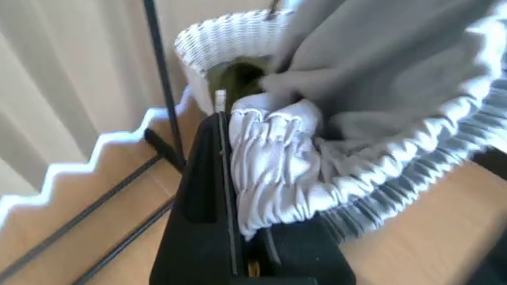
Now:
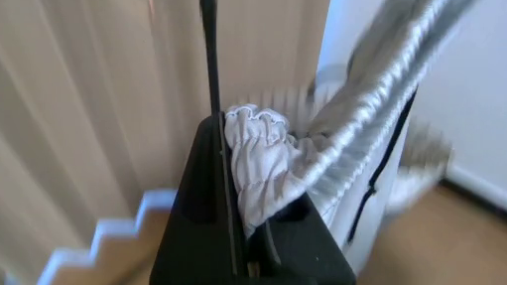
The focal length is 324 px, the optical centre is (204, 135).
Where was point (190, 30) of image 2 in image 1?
out of view
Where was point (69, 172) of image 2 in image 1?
[3, 110]
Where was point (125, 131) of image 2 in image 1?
[65, 63]
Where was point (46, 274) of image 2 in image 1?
out of view
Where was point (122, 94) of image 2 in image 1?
[53, 18]
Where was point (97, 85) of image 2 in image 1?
[18, 5]
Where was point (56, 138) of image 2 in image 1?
out of view
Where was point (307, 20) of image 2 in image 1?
out of view
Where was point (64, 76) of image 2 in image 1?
out of view
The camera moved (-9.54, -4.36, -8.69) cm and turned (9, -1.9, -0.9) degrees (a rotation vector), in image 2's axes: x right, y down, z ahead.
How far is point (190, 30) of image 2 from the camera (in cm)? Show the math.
Match in image 1: out of view, so can't triangulate
Estimated depth ≈ 85.7 cm
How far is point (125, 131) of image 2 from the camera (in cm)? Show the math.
Match in image 1: (65, 63)
Lens distortion: small
Corrected for the turn = (65, 63) rotated by (-9, 1.9, 0.9) degrees = (81, 114)
Disparity in x = 81 - 125 = -44 px
Pixels from centre = 81 - 204 = -123 px
Depth = (focal length · move right - pixels from centre · move ahead) / disparity = (324 · (-9.54) - (-123) · (-8.69)) / (-44) = (-3090.96 - 1068.87) / (-44) = -4159.83 / (-44) = 94.5 cm
